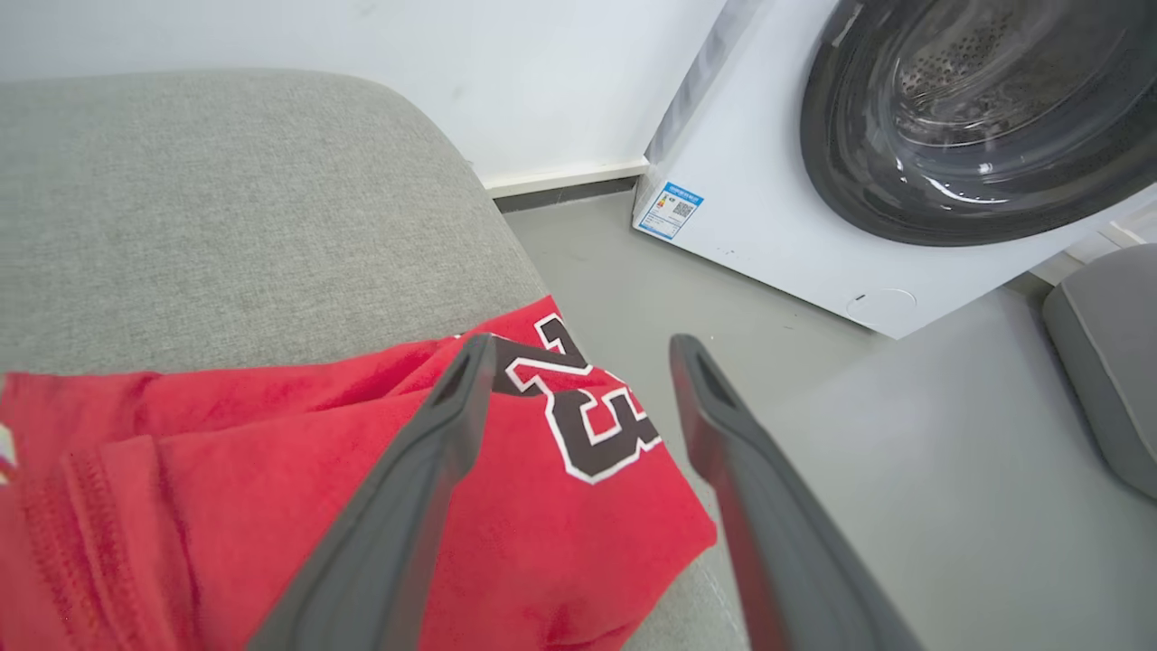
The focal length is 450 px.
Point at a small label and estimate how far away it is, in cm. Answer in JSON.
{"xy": [669, 209], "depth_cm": 76.2}
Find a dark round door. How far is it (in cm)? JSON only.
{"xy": [976, 109], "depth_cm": 53.8}
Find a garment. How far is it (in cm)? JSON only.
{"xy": [299, 488], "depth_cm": 12.5}
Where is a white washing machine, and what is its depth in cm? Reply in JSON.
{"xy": [768, 235], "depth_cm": 75.2}
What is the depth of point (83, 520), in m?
0.09
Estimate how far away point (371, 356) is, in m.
0.17
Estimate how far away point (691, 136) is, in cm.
65.6
